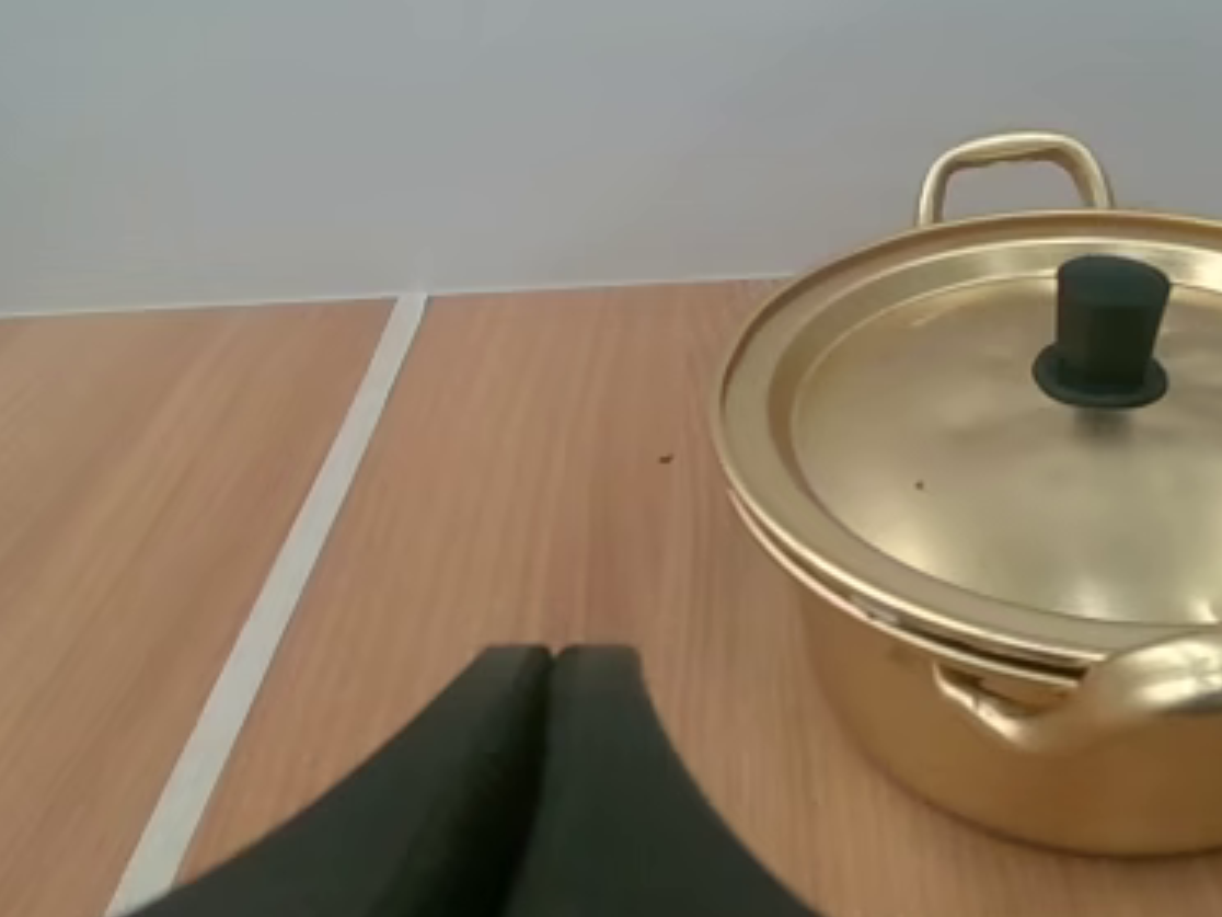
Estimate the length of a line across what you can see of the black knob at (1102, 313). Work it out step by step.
Real size: about 3.1 cm
Edges: (1096, 405), (1107, 254)
Apparent size = sqrt((1107 - 1096)^2 + (405 - 254)^2) = 151 px
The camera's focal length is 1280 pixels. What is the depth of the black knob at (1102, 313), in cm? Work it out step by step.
Distance from the camera = focal length * real size / apparent size = 1280 * 3.1 / 151 = 26.3 cm
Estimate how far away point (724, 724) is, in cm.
29.9
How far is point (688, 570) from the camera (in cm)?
34.7
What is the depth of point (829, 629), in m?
0.26
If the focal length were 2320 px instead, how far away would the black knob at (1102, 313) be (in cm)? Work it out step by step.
Distance from the camera = focal length * real size / apparent size = 2320 * 3.1 / 151 = 47.6 cm
